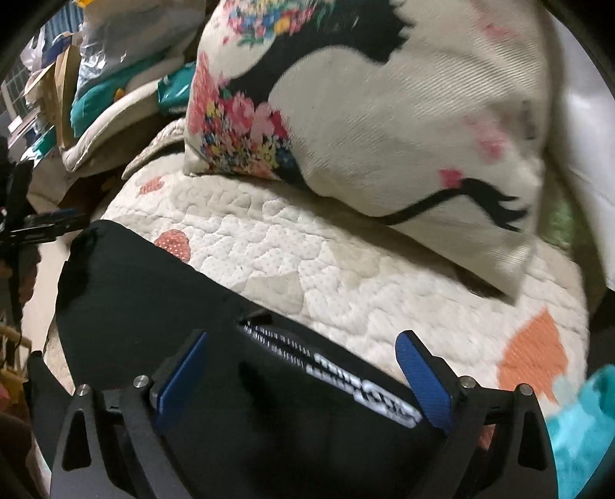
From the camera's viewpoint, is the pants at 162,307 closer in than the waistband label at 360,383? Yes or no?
no
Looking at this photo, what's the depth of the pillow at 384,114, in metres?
approximately 0.107 m
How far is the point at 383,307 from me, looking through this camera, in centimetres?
approximately 15.6 cm
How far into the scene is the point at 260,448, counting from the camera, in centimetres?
approximately 11.1 cm
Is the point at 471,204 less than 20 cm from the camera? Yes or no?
yes
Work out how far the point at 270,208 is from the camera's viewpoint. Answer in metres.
approximately 0.201 m
